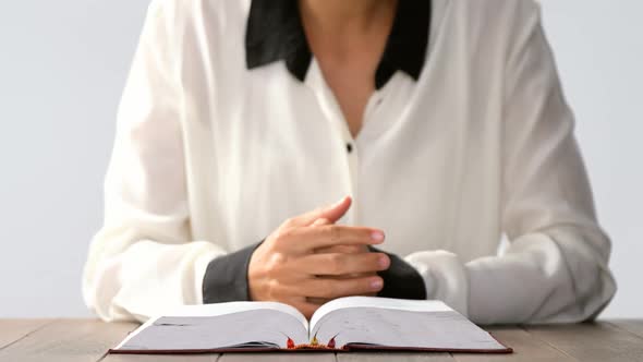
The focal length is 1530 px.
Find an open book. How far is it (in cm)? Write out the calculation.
Location: (313, 333)
Endpoints: (110, 352), (509, 349)
Size in pixels = √((509 - 110)² + (352 - 349)²) = 399 px
Physical size ≈ 34.0 cm
Depth = focal length × physical size / size in pixels = 1530 × 34.0 / 399 = 130.4 cm
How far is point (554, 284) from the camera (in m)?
1.600
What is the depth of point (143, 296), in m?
1.567
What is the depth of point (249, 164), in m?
1.733
